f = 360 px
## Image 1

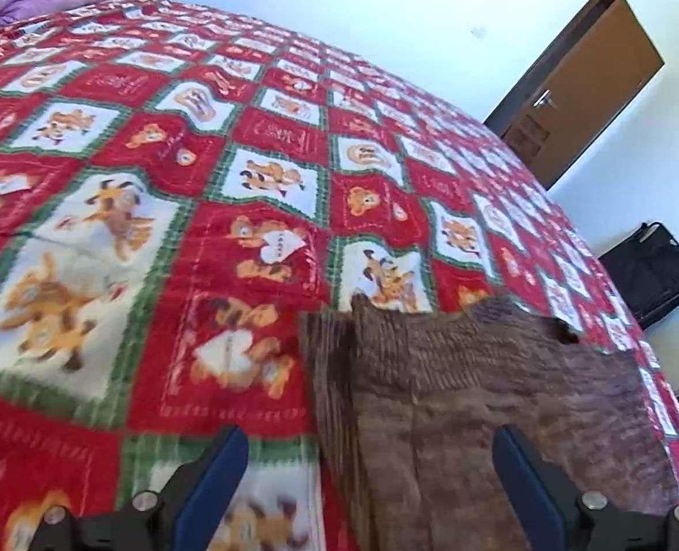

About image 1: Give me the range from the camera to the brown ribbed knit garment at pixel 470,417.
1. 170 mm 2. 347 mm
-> 1
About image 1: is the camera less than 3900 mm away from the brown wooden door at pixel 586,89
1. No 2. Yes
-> 2
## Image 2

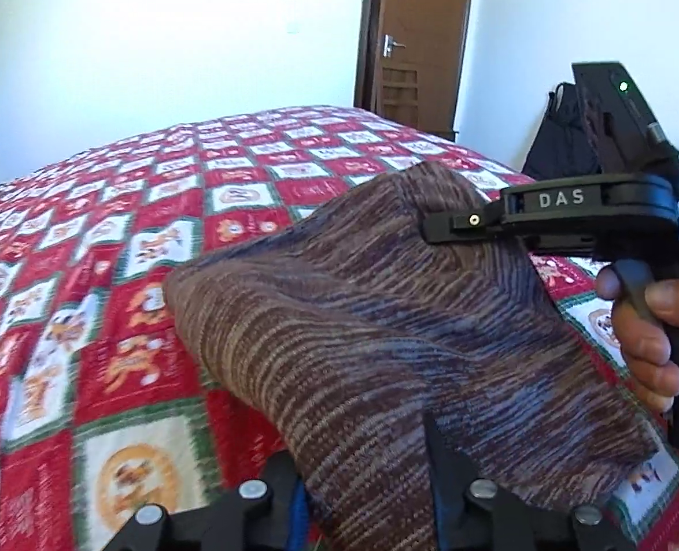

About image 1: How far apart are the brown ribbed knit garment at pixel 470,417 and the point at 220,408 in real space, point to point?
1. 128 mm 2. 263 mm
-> 1
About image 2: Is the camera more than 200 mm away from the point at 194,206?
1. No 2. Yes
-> 2
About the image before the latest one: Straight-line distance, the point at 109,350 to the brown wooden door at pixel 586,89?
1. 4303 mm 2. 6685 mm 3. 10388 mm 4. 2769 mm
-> 4
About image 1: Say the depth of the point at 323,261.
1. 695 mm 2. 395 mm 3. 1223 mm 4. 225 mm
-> 4
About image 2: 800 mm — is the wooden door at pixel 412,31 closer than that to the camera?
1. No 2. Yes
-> 1
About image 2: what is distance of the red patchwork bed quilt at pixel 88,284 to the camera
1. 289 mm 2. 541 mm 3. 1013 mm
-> 1
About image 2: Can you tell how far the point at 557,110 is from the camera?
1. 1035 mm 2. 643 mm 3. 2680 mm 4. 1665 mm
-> 4
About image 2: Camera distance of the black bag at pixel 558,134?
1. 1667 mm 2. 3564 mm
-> 1
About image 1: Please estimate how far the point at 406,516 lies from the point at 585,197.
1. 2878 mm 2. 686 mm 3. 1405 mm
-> 1
